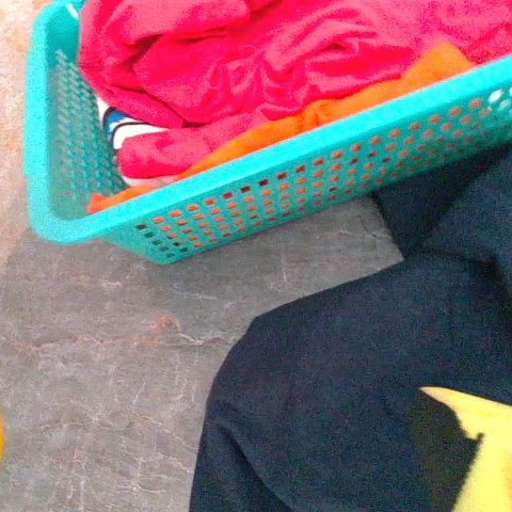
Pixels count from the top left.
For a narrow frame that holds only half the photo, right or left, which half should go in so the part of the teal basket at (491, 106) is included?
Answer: right
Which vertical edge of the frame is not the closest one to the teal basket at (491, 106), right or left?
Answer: left
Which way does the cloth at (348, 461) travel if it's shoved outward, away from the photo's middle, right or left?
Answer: right
